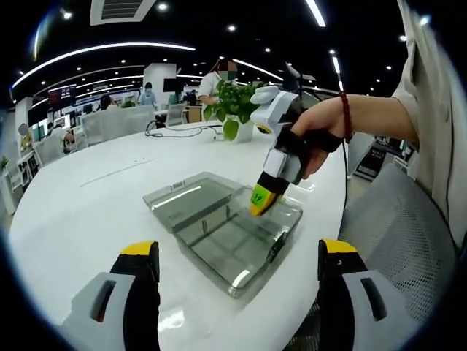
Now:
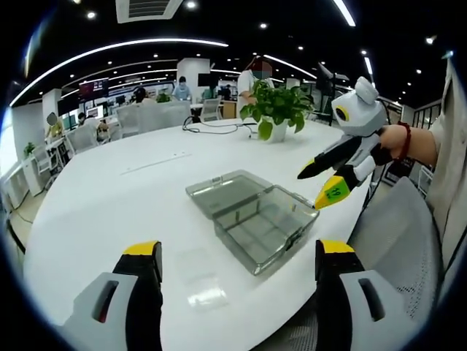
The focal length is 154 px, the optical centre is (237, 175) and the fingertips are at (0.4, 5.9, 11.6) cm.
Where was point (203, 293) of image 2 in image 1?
[178, 323]
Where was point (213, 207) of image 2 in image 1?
[174, 218]
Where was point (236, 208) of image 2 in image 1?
[202, 217]
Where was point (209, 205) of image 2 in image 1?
[170, 216]
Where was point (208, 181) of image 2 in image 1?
[168, 188]
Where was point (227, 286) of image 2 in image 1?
[203, 313]
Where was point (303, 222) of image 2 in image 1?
[286, 226]
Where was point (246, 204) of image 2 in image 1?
[214, 211]
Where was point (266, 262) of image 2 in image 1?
[245, 281]
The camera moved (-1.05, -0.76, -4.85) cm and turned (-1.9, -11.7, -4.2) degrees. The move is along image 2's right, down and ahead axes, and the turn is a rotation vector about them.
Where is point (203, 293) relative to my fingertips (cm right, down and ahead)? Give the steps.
Match in image 1: (178, 323)
Lens distortion: too large to triangulate
Estimated depth ≈ 16.1 cm
Right of the camera ≈ -4.6 cm
Down from the camera ≈ 16.2 cm
Offset = (right, down, depth) - fingertips = (-4.6, 16.2, 16.1) - (0.4, 5.9, 11.6) = (-5.0, 10.3, 4.5) cm
Would closing now pinch that exact spot? no
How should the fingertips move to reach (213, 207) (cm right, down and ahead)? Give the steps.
Match in image 1: (174, 218)
Lens distortion: small
With the camera's turn undone = (174, 218) rotated by (1.9, 11.7, 4.2) degrees = (206, 207)
Shift in x = 206 - 213 = -7 px, too small to triangulate
Estimated depth ≈ 28.4 cm
Right of the camera ≈ -4.5 cm
Down from the camera ≈ 6.1 cm
Offset = (right, down, depth) - fingertips = (-4.5, 6.1, 28.4) - (0.4, 5.9, 11.6) = (-4.9, 0.2, 16.8) cm
Would closing now pinch that exact spot? no
